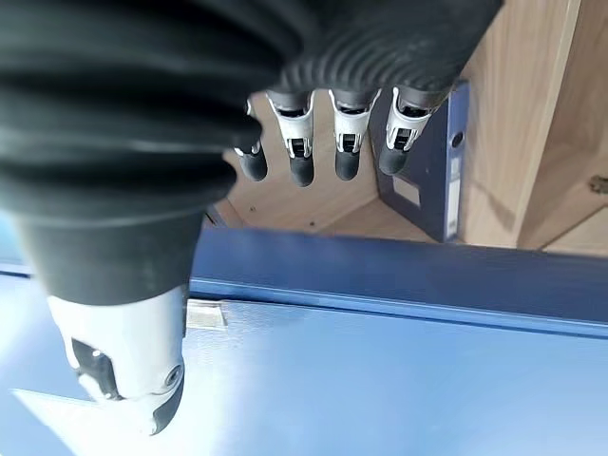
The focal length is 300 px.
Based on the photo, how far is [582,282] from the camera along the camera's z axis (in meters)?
0.108

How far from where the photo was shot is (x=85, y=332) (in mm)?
76

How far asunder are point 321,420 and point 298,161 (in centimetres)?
14.9

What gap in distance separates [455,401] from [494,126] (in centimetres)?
41.9

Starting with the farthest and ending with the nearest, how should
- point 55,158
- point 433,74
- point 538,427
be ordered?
point 538,427, point 433,74, point 55,158

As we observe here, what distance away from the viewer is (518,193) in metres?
0.447

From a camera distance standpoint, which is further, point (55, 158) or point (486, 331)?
point (486, 331)

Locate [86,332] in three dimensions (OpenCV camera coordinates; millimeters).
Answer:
(-50, 23, 75)

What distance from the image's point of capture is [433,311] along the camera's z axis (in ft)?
0.387

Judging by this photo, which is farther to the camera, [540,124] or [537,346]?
[540,124]

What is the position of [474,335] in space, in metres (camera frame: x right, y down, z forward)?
(0.076, 0.038, 0.122)

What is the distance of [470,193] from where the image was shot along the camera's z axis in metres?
0.530

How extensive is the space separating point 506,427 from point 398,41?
183 millimetres

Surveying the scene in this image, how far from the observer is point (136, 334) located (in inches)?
3.08

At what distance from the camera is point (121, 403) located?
9.2 cm

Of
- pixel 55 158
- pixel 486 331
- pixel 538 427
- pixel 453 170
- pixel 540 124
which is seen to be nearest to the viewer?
pixel 55 158

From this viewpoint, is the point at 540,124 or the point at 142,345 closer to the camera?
the point at 142,345

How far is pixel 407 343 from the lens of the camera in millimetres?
130

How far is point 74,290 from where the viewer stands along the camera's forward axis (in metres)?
0.074

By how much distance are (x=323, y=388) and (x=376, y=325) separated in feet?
0.192

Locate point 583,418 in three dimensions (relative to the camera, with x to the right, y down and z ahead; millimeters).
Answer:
(134, 80, 133)

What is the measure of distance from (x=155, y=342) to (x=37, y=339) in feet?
0.413
